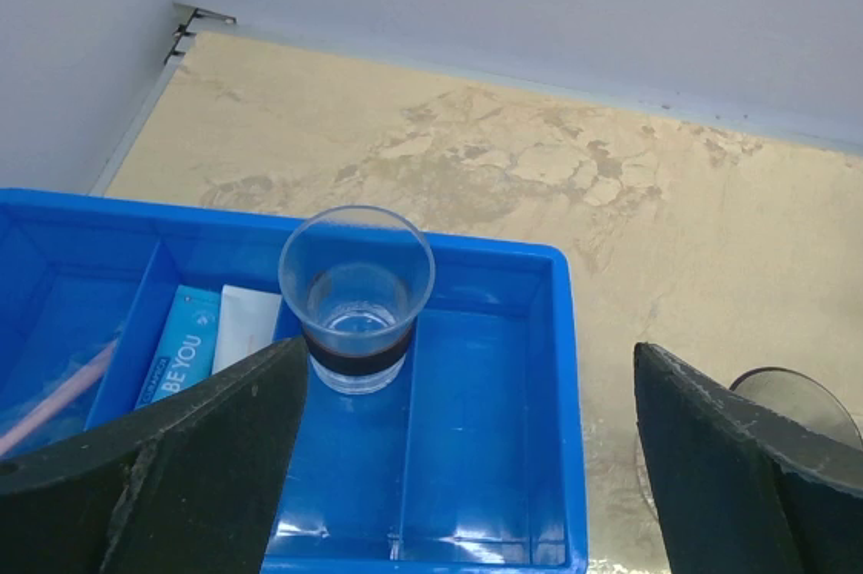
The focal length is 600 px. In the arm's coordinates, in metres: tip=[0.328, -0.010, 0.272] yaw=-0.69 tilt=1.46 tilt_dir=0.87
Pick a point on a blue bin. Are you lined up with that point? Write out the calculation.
Blue bin: at (438, 481)
Going straight down, the gripper lands at: (415, 548)
Gap right in the picture ~ 0.012 m
Gap up in the picture ~ 0.039 m
Picture right, in the arm's axes = (cos(yaw), sin(yaw)) = (cos(-0.69), sin(-0.69)) = (0.771, -0.637)
Picture up, in the arm's axes = (-sin(yaw), cos(yaw)) = (0.637, 0.771)
Move = gap right * picture right + gap up * picture up = 0.012 * (0.771, -0.637) + 0.039 * (0.637, 0.771) = (0.034, 0.022) m
New position = tip + move = (0.328, -0.010) + (0.034, 0.022) = (0.362, 0.012) m
Distance to move = sqrt(0.034**2 + 0.022**2) = 0.040 m
Lined up (within 0.02 m)? 0.040 >= 0.02, so no
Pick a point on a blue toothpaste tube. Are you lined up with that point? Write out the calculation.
Blue toothpaste tube: at (186, 347)
Going straight down, the gripper lands at: (415, 548)
Gap right in the picture ~ -0.150 m
Gap up in the picture ~ 0.105 m
Picture right, in the arm's axes = (cos(yaw), sin(yaw)) = (cos(-0.69), sin(-0.69)) = (0.771, -0.637)
Picture up, in the arm's axes = (-sin(yaw), cos(yaw)) = (0.637, 0.771)
Move = gap right * picture right + gap up * picture up = -0.150 * (0.771, -0.637) + 0.105 * (0.637, 0.771) = (-0.049, 0.177) m
New position = tip + move = (0.328, -0.010) + (-0.049, 0.177) = (0.279, 0.167) m
Distance to move = sqrt((-0.049)**2 + 0.177**2) = 0.184 m
Lined up (within 0.02 m)? 0.184 >= 0.02, so no
